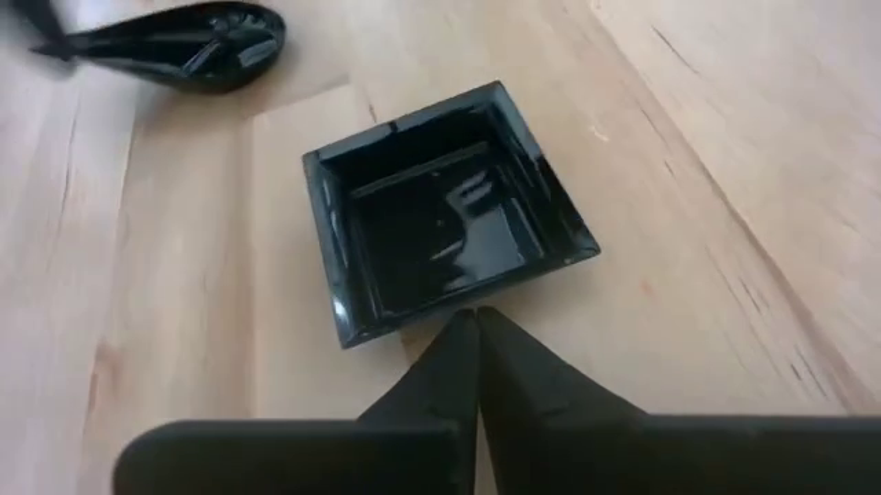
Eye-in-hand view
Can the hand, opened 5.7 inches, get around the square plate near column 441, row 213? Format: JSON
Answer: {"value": true}
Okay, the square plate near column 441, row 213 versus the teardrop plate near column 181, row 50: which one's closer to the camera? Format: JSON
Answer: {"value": "square plate"}
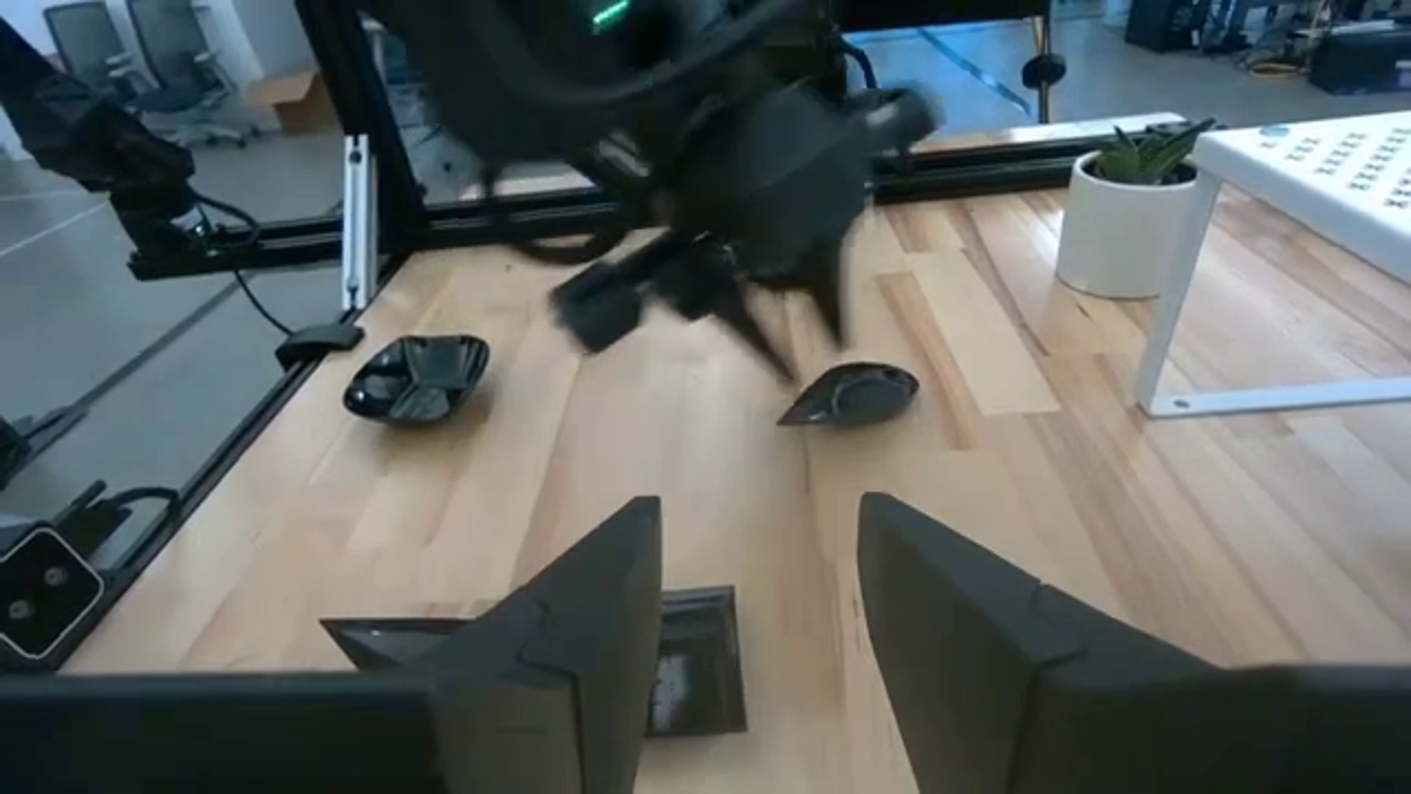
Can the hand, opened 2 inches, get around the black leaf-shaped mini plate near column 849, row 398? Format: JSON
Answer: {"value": true}
